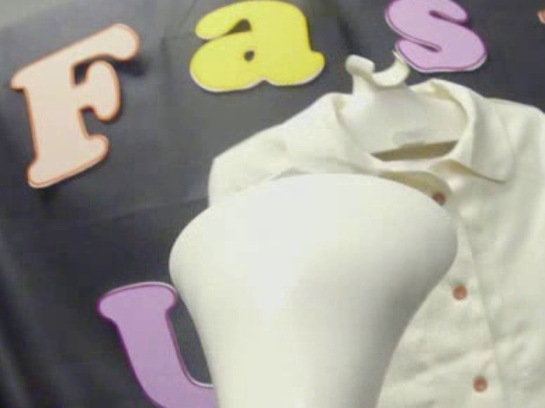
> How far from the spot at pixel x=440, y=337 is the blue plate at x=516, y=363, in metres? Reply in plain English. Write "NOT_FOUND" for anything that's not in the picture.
NOT_FOUND
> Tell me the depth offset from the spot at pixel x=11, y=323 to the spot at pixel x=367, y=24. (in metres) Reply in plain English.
It's 0.138 m deeper.
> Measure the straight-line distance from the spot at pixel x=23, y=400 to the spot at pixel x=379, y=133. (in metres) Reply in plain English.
~0.712 m
